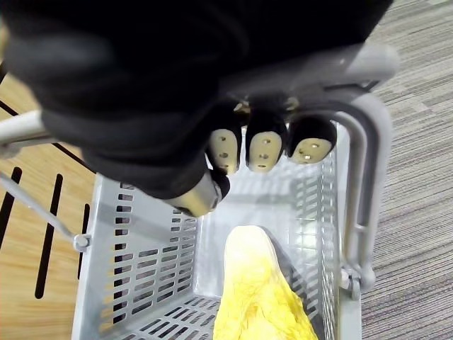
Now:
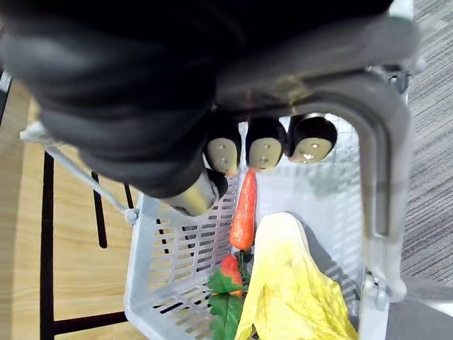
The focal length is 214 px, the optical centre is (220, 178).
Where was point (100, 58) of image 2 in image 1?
on the gripper
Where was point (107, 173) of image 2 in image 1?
on the gripper
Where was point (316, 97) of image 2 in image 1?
on the gripper
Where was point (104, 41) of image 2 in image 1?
on the gripper
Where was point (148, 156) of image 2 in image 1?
on the gripper
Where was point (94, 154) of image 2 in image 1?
on the gripper
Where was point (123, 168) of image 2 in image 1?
on the gripper
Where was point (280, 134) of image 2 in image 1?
on the gripper
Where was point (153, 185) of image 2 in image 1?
on the gripper
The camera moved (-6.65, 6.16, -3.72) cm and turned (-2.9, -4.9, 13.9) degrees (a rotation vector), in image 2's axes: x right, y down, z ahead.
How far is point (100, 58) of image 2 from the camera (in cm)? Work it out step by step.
Match in image 1: it moves with the camera, so can't triangulate
Estimated depth ≈ 4.3 cm
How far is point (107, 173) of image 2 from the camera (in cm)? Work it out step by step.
Match in image 1: it moves with the camera, so can't triangulate
Estimated depth ≈ 7.0 cm
